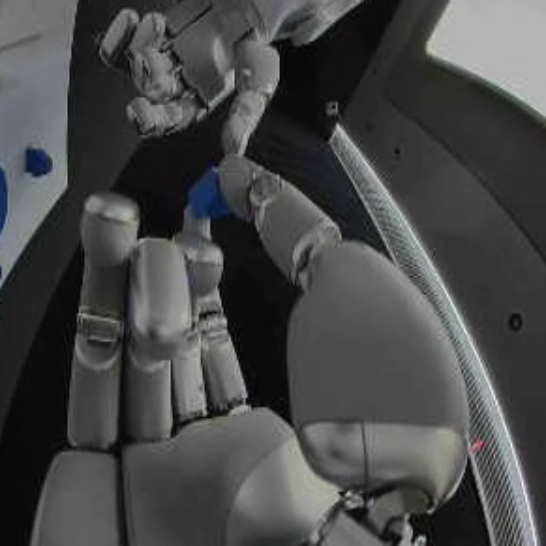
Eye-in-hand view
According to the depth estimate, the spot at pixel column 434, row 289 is 1.37 meters from the camera.
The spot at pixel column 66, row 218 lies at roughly 0.27 meters from the camera.
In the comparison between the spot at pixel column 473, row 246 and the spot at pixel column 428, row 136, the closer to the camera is the spot at pixel column 473, row 246.
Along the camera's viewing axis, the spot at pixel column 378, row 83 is 2.03 meters out.
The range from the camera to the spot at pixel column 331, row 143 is 2.71 meters.
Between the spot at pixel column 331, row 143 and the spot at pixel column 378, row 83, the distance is 0.80 meters.
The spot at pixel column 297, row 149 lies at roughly 2.04 meters from the camera.
